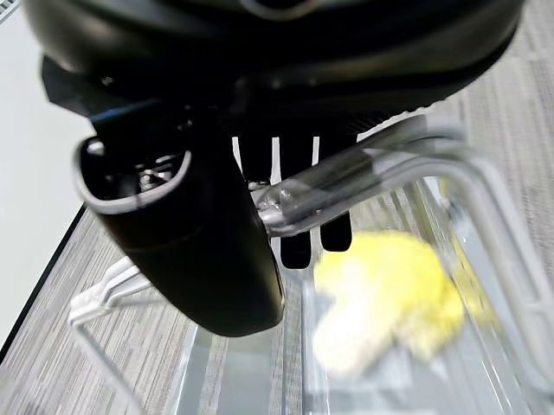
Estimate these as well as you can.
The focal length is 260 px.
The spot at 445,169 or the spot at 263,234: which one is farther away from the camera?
spot at 445,169
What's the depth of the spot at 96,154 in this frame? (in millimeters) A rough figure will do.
63
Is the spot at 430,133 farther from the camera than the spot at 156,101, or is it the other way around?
spot at 430,133
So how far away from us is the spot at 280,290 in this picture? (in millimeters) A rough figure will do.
89
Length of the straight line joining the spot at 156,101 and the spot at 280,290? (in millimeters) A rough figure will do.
66
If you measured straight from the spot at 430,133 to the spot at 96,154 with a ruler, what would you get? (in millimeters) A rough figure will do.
108
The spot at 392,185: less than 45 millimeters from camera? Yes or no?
no
